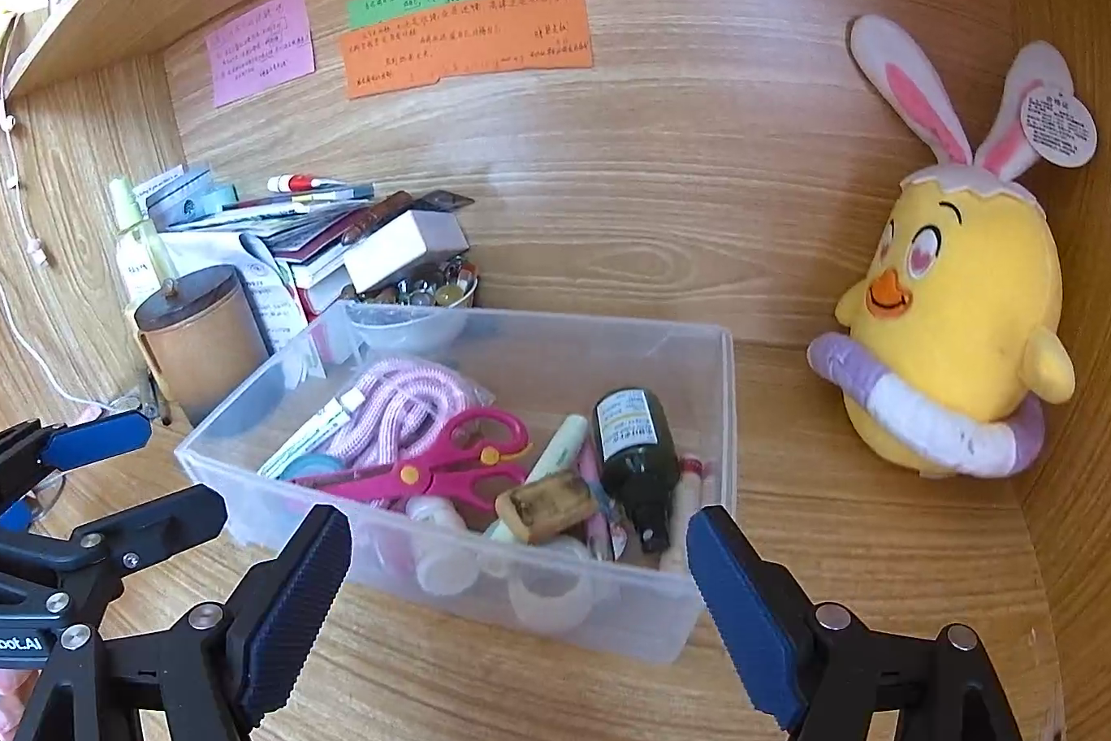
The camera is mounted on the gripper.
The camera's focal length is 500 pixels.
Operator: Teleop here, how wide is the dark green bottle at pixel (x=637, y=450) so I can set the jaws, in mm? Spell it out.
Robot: Thirty-eight millimetres
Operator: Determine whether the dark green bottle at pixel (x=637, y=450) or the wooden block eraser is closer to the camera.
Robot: The wooden block eraser
